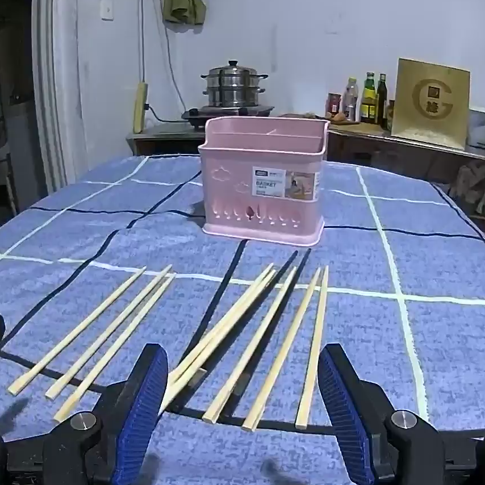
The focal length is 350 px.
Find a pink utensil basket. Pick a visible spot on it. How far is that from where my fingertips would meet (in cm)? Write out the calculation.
Where the fingertips would meet: at (242, 361), depth ≈ 12.9 cm
Pink utensil basket: at (259, 164), depth ≈ 38.0 cm
Ahead = object depth − fingertip depth = 38.0 − 12.9 = 25.1 cm
Right of the fingertips ≈ 2.2 cm
Down from the fingertips ≈ -14.9 cm
Total distance = √(ahead² + right² + down²) = √(25.1² + 2.2² + (-14.9)²) = 29.3 cm
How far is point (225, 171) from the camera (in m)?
0.400
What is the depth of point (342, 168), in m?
0.715
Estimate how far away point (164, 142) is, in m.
1.594
